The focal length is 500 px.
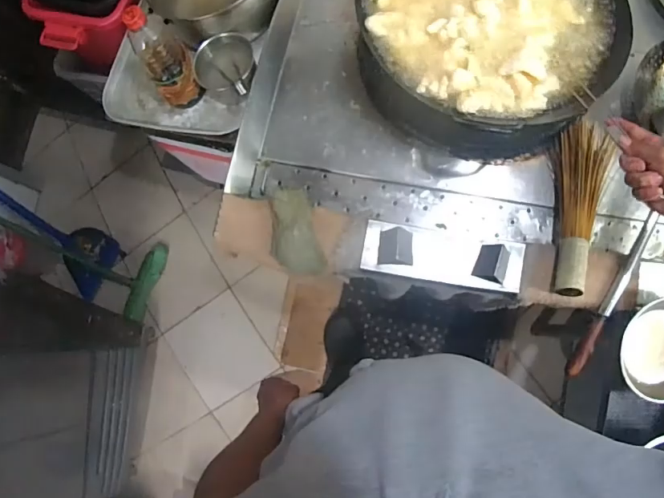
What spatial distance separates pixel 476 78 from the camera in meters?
0.63

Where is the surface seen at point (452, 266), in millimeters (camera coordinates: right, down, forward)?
(183, 29, 744)

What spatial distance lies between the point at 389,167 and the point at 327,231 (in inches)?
6.21

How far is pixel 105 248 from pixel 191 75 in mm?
960

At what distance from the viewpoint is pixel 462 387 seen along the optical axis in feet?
1.40

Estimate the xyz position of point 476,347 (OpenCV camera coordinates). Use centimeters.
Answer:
(41.0, 29.8, 138.5)

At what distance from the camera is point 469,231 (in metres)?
0.79

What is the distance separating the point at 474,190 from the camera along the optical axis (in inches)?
31.54

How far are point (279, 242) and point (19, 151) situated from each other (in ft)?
4.53

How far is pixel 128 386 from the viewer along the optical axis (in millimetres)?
1339

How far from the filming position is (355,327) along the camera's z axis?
1462mm

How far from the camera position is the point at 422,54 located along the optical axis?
2.130 ft

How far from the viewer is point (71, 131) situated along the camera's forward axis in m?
1.64

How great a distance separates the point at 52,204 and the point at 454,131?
1414mm

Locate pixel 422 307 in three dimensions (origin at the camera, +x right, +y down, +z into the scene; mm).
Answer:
(260, 175, 1432)

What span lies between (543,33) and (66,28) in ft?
3.19

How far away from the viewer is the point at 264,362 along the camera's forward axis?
1486 mm
